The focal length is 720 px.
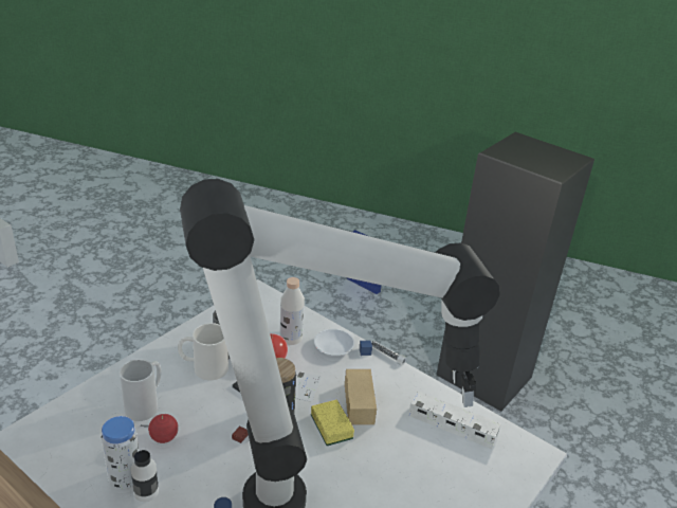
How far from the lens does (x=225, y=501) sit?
1216 millimetres

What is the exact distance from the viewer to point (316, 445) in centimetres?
152.1

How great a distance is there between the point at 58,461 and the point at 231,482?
34.7cm

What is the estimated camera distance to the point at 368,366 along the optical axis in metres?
1.736

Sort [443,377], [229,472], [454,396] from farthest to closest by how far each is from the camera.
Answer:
1. [443,377]
2. [454,396]
3. [229,472]

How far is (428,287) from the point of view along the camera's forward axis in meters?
1.172

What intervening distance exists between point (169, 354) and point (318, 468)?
486mm

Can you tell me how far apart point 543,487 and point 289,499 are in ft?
1.709

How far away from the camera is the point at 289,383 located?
1504 millimetres

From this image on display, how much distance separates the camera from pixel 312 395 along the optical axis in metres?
1.642

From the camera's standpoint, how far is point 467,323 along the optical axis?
123.7 cm

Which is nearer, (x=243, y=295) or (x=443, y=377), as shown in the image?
(x=243, y=295)

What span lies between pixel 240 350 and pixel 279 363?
1.354ft

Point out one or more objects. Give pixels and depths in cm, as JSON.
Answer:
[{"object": "bottle", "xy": [144, 476], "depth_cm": 133.8}, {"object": "jar", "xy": [120, 450], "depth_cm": 133.2}, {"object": "sponge", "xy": [332, 422], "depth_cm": 153.7}, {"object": "bowl", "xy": [334, 342], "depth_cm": 179.7}]

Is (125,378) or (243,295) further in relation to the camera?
(125,378)

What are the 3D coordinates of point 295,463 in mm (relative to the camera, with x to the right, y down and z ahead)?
(-75, 367, 1271)

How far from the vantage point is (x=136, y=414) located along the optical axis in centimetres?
153.1

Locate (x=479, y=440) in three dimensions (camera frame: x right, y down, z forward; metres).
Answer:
(0.302, 0.399, 1.547)
